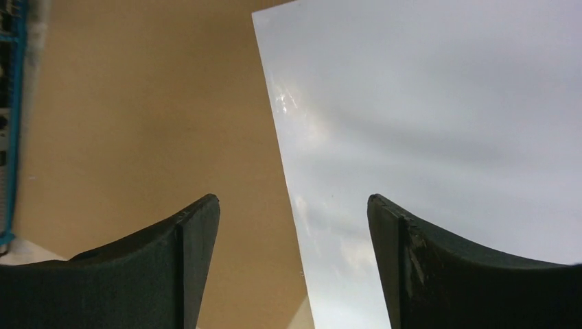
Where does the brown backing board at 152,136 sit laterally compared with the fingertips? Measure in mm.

Looks like 127mm to the left.

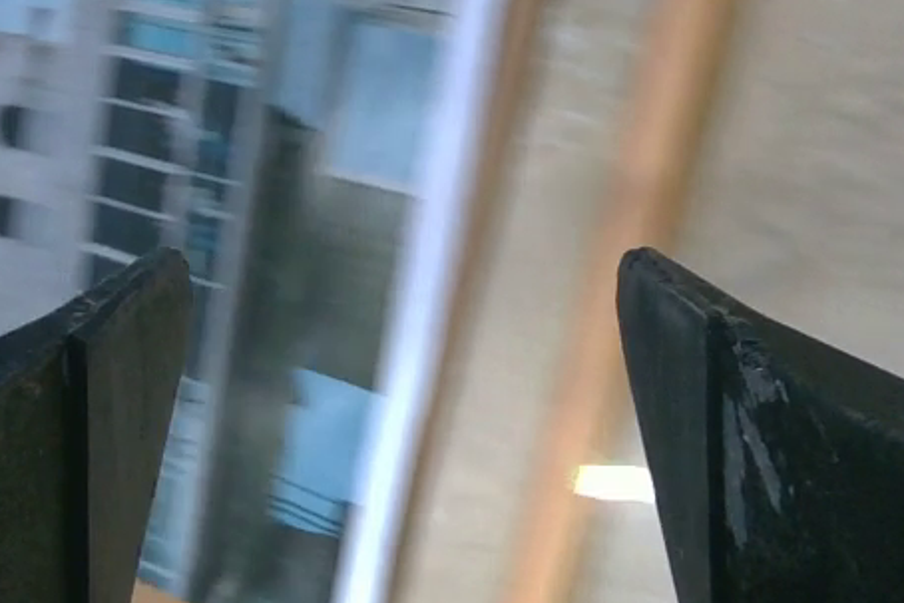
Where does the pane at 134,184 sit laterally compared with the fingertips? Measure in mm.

Looks like 96mm to the left.

